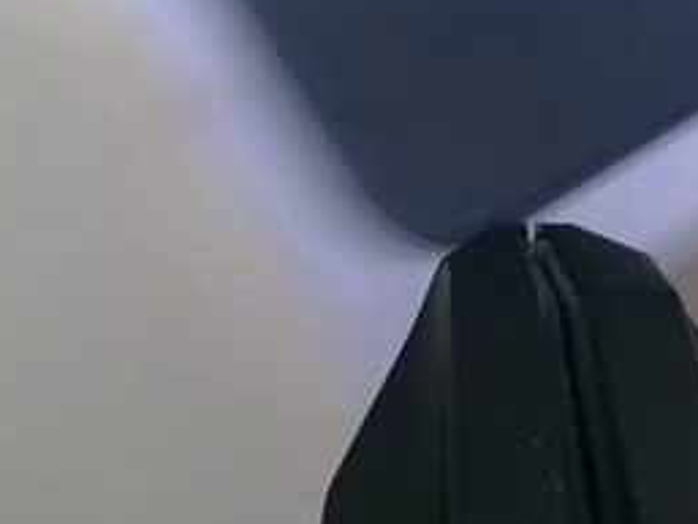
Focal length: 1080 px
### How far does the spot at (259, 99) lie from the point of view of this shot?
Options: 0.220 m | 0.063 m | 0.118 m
0.118 m

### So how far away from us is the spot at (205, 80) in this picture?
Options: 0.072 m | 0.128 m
0.128 m

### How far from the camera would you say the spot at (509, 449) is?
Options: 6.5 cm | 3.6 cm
6.5 cm

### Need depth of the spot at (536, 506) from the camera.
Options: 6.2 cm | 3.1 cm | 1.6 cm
6.2 cm

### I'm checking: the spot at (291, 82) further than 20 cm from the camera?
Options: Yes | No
No

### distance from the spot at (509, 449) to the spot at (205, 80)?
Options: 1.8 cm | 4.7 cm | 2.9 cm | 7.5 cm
7.5 cm

